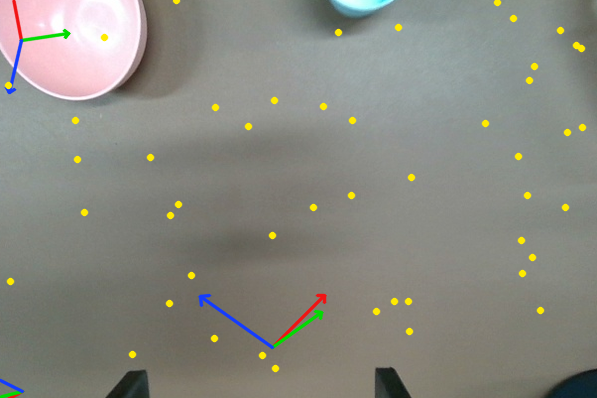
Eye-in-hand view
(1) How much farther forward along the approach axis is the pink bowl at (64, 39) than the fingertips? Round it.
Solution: 23 centimetres along the approach axis.
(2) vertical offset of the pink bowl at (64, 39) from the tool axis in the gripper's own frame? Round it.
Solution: Looks like 22 centimetres up.
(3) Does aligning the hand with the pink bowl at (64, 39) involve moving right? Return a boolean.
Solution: false
